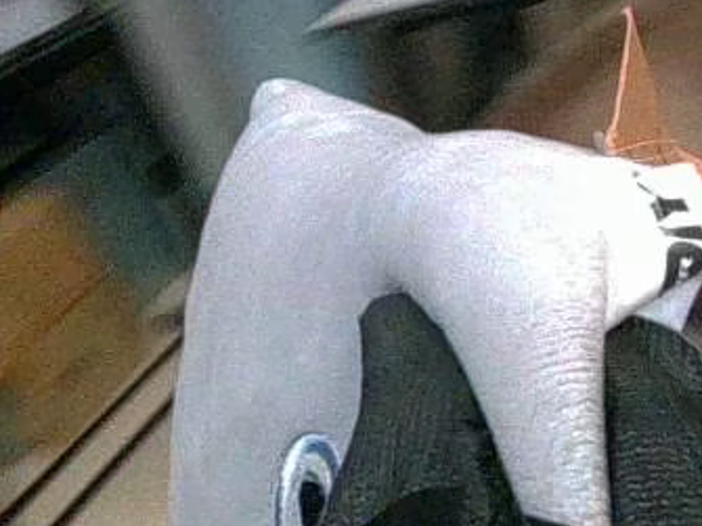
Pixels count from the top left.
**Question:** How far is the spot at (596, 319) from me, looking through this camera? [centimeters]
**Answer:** That's 6.8 cm.

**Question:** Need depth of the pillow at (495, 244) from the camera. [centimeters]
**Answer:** The camera is 7.5 cm from the pillow at (495, 244).

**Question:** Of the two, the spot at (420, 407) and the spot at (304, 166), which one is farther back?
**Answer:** The spot at (304, 166).

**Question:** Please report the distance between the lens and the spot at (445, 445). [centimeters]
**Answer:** That's 6.3 cm.

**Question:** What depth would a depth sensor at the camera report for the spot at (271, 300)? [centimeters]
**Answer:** 13.9 cm.

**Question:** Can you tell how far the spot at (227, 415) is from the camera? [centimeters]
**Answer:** It's 14.4 cm away.

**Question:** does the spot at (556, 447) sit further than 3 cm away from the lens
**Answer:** yes

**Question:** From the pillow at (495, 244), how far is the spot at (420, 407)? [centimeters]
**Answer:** My estimate is 1.7 cm.

